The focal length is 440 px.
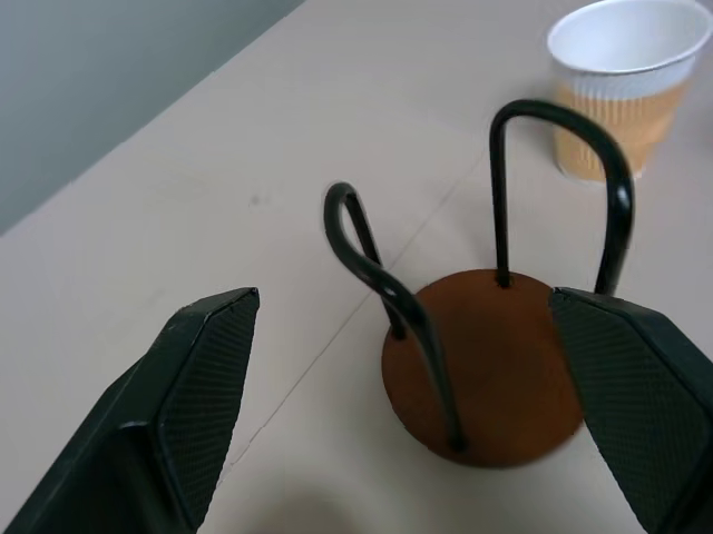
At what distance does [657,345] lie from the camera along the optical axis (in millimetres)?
68

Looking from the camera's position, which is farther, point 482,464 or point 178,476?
point 482,464

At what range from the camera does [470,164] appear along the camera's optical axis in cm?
32.8

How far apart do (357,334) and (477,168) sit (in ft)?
0.506

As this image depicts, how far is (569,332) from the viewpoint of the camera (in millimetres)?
97

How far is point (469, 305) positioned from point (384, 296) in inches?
5.18

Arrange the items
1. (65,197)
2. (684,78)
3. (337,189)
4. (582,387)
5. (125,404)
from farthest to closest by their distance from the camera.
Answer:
(65,197), (684,78), (337,189), (582,387), (125,404)

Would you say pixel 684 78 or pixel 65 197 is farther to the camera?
pixel 65 197

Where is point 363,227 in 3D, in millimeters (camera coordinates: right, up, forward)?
(3, 19, 199)

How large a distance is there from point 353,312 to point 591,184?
17.4cm

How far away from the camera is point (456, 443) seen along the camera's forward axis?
205 millimetres

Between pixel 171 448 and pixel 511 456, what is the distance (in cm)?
17.9

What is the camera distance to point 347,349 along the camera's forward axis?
0.266 metres

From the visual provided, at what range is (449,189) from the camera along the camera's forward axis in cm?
31.9

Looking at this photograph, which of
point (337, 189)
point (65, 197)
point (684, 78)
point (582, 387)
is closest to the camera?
point (582, 387)

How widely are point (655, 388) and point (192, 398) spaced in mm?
71

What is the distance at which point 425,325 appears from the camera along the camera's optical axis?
0.139m

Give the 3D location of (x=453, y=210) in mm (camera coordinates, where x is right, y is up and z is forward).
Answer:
(68, 40, 306)

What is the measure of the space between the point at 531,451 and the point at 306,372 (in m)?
0.130

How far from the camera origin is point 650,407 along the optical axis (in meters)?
0.069

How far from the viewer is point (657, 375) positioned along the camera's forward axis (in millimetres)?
67

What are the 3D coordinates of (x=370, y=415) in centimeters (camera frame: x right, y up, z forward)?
(0.7, -7.9, 23.7)

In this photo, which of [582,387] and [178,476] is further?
[582,387]
